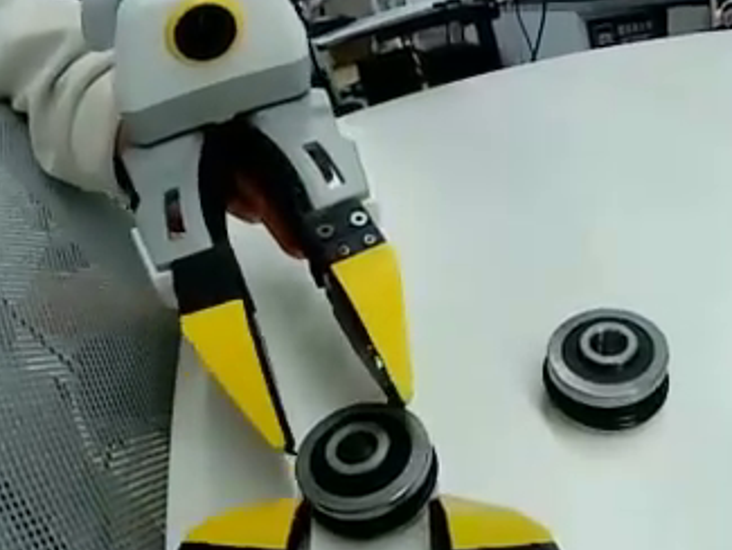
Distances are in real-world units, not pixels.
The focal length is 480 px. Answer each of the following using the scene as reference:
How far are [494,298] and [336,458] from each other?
107 mm

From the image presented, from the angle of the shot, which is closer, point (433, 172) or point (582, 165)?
point (582, 165)

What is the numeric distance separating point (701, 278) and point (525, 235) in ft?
0.316

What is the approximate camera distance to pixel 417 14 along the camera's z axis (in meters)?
0.666

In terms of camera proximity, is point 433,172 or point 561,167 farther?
point 433,172

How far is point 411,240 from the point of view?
271 mm

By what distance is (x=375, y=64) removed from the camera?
351.0cm

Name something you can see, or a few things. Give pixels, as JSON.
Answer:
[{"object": "black rubber ring", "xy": [366, 467]}]

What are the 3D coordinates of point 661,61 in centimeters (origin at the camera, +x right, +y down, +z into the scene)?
(39.3, -28.1, 49.8)

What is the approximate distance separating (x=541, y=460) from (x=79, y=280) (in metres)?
0.249

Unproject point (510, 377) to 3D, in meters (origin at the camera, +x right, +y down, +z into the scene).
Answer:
(0.052, 0.037, 0.164)

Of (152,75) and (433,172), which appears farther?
(433,172)

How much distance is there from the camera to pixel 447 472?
13.9cm

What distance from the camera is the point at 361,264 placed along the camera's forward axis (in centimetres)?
14.5

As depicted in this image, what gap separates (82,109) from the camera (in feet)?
0.762

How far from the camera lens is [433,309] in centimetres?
21.1

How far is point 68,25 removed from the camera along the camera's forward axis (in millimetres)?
242

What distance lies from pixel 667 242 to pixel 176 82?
0.227 metres
